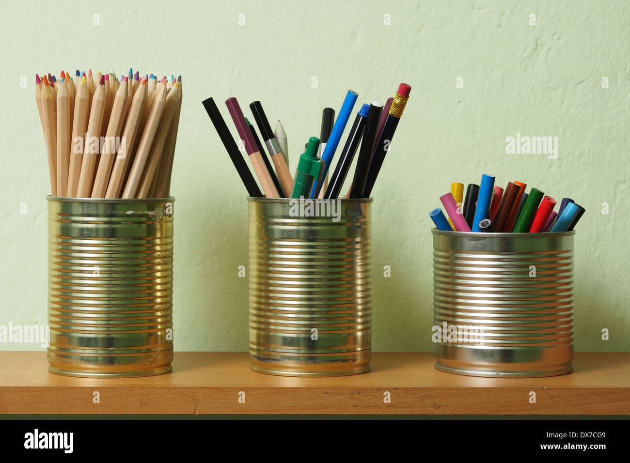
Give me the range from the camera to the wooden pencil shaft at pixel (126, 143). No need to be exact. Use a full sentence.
The wooden pencil shaft at pixel (126, 143) has a depth from the camera of 66cm.
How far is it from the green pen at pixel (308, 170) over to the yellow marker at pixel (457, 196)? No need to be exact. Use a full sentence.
Taking depth into account, the green pen at pixel (308, 170) and the yellow marker at pixel (457, 196) are 11cm apart.
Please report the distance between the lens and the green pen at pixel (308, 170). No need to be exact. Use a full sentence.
The estimated depth of the green pen at pixel (308, 170) from the camera is 66cm.
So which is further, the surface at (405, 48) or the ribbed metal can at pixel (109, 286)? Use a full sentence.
Given the surface at (405, 48) and the ribbed metal can at pixel (109, 286), the farther one from the lens is the surface at (405, 48).
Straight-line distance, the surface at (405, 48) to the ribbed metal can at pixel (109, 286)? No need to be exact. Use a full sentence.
Between the surface at (405, 48) and the ribbed metal can at pixel (109, 286), the distance is 27cm.
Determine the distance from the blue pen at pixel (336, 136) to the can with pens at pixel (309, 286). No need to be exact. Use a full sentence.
The Euclidean distance from the blue pen at pixel (336, 136) to the can with pens at pixel (309, 286) measures 10cm.
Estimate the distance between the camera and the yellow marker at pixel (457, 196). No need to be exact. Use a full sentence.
As far as I can tell, the yellow marker at pixel (457, 196) is 71cm from the camera.
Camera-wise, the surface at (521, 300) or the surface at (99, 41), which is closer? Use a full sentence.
Comparing the surface at (521, 300) with the surface at (99, 41), the nearer to the camera is the surface at (521, 300).
